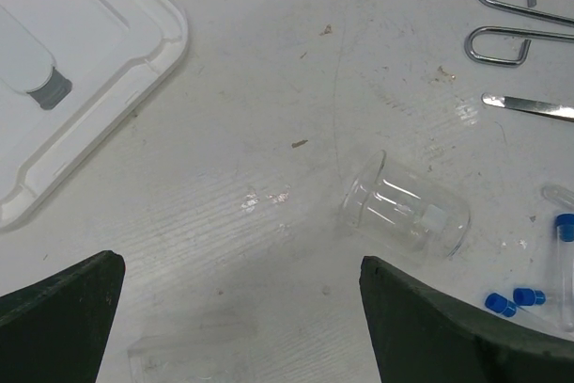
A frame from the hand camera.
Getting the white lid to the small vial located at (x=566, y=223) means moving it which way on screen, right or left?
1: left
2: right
2: right
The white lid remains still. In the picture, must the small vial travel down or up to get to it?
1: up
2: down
1: up
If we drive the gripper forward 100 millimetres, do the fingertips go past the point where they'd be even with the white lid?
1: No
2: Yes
1: No
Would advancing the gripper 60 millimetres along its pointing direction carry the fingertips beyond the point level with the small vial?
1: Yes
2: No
2: No
